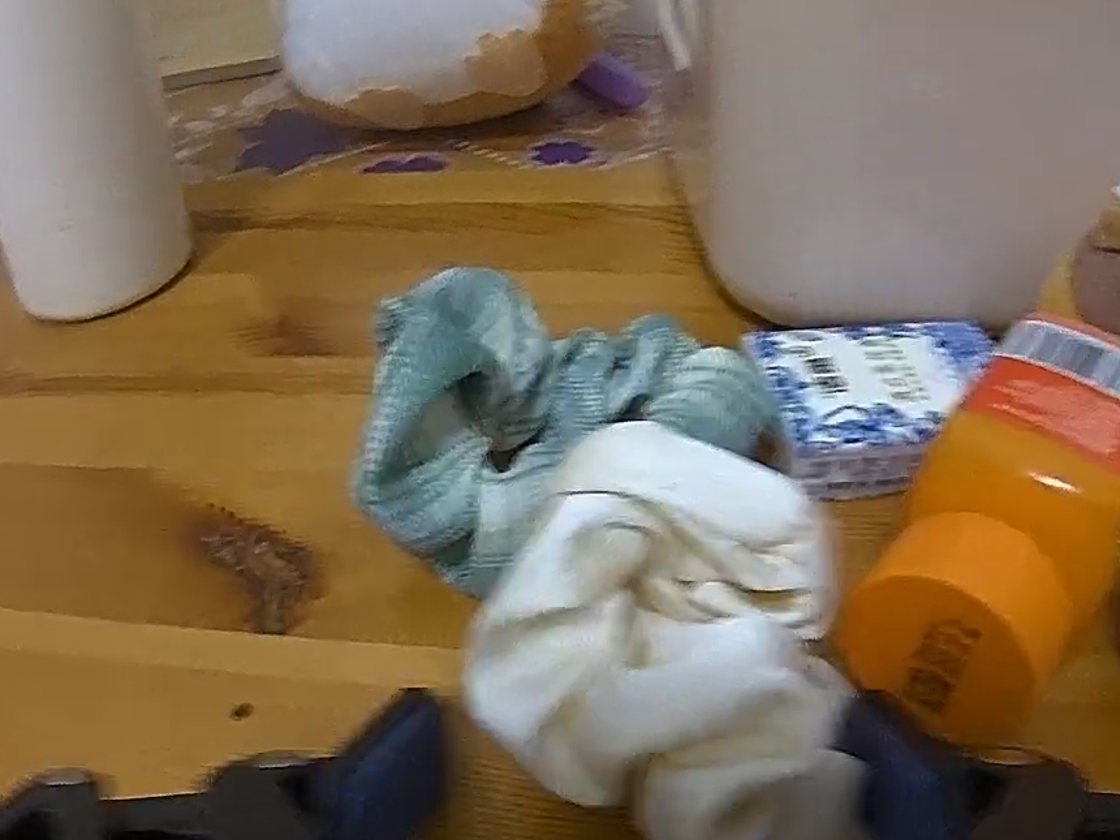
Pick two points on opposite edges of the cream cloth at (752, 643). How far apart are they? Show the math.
True size ≈ 5.0 cm
Edges: (638, 825), (823, 532)
Apparent size = √((823 − 638)² + (825 − 532)²) = 347 px
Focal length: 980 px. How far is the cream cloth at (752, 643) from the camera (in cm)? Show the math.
Depth = focal length × true size / apparent size = 980 × 5.0 / 347 = 14.1 cm
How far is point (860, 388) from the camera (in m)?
0.22
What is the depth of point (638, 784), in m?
0.13
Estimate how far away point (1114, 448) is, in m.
0.15
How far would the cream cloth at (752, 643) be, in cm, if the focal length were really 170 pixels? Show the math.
Depth = focal length × true size / apparent size = 170 × 5.0 / 347 = 2.4 cm
